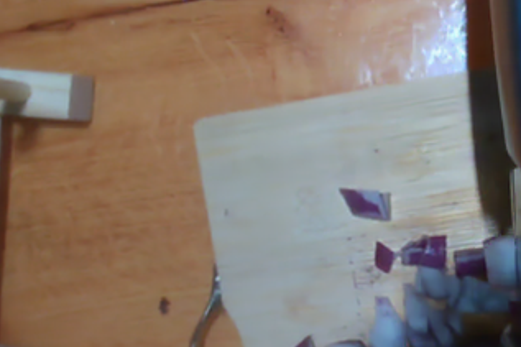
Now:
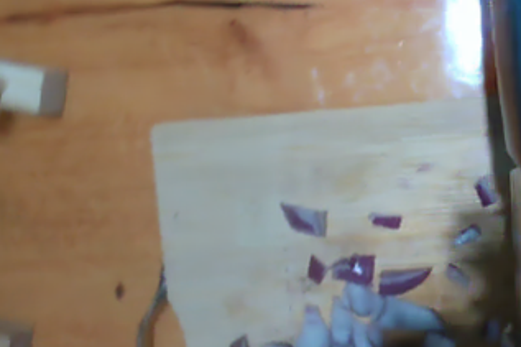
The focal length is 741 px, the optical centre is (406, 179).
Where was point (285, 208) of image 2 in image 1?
[345, 193]
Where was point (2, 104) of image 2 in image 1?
[27, 112]
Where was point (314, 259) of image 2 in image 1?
[381, 245]
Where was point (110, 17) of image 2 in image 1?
[138, 15]
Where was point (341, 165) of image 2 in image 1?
[399, 143]
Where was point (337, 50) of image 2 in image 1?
[382, 27]
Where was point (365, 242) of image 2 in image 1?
[434, 222]
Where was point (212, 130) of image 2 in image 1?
[259, 119]
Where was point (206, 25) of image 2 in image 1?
[240, 14]
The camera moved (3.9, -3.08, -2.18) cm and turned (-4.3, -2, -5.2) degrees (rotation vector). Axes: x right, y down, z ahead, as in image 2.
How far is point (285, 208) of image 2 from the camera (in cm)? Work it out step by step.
In image 1: (345, 193)
Lens distortion: small
Corrected for the turn = (345, 193) rotated by (4.3, 2, 5.2) degrees = (372, 133)
Disparity in x = 372 - 285 = 87 px
Pixels from centre = 372 - 406 = -34 px
Depth = (focal length × move right - pixels from centre × move ahead) / disparity = (741 × 3.9 - (-34) × (-2.18)) / 87 = (2889.9 - 74.12) / 87 = 2815.78 / 87 = 32.4 cm
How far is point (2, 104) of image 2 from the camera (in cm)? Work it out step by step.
In image 1: (27, 112)
Lens distortion: small
Corrected for the turn = (27, 112) rotated by (4.3, 2, 5.2) degrees = (65, 24)
Disparity in y = 24 - 104 = -80 px
Pixels from centre = 24 - 179 = -155 px
Depth = (focal length × move down - pixels from centre × move ahead) / disparity = (741 × (-3.08) - (-155) × (-2.18)) / (-80) = (-2282.28 - 337.9) / (-80) = -2620.18 / (-80) = 32.8 cm
